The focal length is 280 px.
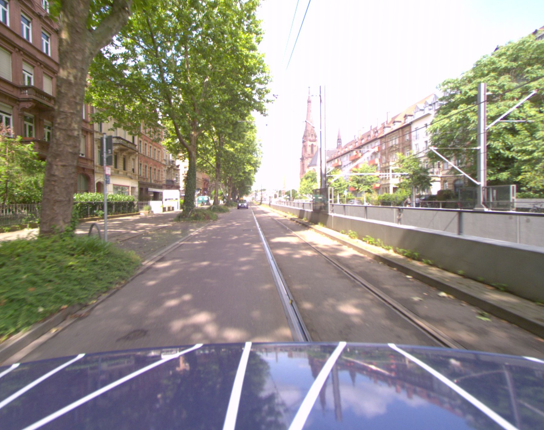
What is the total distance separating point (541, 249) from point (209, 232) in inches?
548

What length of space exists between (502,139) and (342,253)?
25.3 m

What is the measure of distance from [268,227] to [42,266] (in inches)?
474

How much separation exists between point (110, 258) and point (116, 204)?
17744mm

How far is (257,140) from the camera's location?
6532 cm

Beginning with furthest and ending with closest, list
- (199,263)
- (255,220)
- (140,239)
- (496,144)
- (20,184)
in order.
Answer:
(496,144) → (255,220) → (20,184) → (140,239) → (199,263)

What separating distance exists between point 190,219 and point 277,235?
8.66 meters

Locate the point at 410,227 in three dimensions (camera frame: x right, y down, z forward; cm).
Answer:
(975, 84, 2085)

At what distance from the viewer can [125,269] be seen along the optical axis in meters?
5.81

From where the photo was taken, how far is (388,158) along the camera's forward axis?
62034 mm

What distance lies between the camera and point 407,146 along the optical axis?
54800 millimetres

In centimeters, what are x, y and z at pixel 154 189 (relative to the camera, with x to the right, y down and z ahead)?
(-1962, -416, 4432)

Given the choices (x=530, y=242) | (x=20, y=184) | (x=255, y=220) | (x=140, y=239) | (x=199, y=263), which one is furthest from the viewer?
(x=255, y=220)

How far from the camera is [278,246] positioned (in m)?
9.67

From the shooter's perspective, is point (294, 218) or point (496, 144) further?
point (496, 144)

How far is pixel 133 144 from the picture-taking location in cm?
3427

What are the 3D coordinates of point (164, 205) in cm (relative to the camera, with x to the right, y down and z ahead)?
(-1297, -120, 3225)

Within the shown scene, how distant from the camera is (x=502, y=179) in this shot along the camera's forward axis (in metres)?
27.7

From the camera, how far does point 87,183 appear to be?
2699 centimetres

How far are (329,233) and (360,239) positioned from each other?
293 centimetres

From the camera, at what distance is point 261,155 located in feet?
210

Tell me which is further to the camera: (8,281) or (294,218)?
(294,218)

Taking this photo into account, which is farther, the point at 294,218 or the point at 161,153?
the point at 161,153
